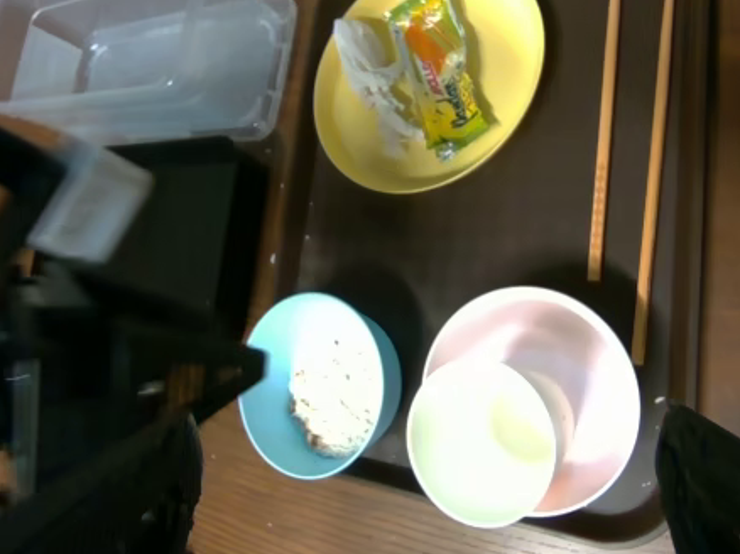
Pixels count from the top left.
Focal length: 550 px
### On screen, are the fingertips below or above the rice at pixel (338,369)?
below

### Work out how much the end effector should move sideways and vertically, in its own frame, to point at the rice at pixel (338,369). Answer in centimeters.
5.8 centimeters to the left; 16.5 centimeters down

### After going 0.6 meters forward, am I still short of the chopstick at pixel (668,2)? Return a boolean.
false

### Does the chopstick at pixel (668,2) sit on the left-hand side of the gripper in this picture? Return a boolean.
false

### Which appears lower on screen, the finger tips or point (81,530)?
point (81,530)

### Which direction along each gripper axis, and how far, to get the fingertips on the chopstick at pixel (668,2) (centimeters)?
15.1 centimeters to the right; 7.3 centimeters up; 29.6 centimeters forward

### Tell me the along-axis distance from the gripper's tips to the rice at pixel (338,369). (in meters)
0.249 meters

